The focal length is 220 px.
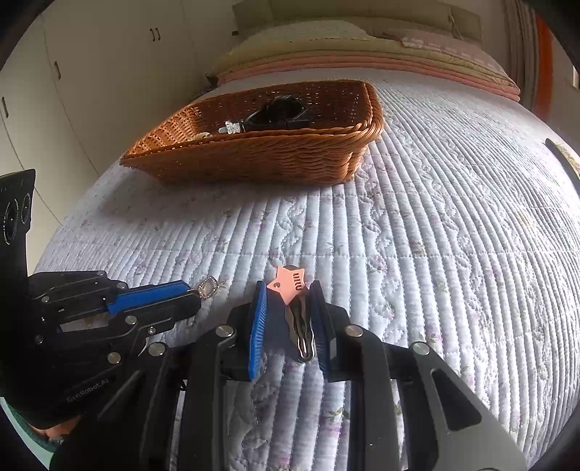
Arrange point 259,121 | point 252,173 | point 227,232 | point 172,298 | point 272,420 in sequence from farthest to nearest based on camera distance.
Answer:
point 259,121 > point 252,173 > point 227,232 > point 172,298 > point 272,420

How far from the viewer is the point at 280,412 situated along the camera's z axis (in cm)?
8.5

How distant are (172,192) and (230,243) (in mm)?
131

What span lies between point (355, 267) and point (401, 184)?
9.9 centimetres

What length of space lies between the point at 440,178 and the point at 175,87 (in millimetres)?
1862

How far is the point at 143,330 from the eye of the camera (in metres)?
0.087

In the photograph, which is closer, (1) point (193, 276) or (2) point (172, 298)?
(2) point (172, 298)

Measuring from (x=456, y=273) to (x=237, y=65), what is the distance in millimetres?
1224

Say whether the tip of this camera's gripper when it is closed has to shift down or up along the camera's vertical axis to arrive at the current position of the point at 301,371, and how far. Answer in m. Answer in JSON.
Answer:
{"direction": "down", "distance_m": 0.032}

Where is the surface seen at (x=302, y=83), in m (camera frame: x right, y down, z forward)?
(0.019, -0.204, 0.248)

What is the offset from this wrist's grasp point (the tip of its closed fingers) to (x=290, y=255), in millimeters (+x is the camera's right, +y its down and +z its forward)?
(0, -23, 20)

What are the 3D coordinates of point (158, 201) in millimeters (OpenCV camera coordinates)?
(-152, -40, 229)

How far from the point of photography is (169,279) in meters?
0.154

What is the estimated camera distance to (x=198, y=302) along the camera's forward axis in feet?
0.426

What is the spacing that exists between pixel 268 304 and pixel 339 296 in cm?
4.1

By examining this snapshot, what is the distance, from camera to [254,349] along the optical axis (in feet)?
0.236

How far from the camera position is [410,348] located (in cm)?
6.3

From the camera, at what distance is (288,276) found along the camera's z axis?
0.123 metres

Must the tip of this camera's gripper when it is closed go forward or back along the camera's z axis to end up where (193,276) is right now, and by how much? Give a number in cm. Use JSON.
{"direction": "forward", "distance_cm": 2.2}

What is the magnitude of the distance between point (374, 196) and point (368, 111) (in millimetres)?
70

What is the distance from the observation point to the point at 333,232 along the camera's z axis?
0.157 m

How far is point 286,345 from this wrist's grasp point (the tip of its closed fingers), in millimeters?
30

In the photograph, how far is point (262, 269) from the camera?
0.145 m

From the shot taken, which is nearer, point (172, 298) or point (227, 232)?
point (172, 298)

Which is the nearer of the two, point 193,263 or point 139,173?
point 193,263

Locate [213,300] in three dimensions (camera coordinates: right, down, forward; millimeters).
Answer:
(-49, 42, 136)

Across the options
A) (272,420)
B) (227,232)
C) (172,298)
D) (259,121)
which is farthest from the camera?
(259,121)
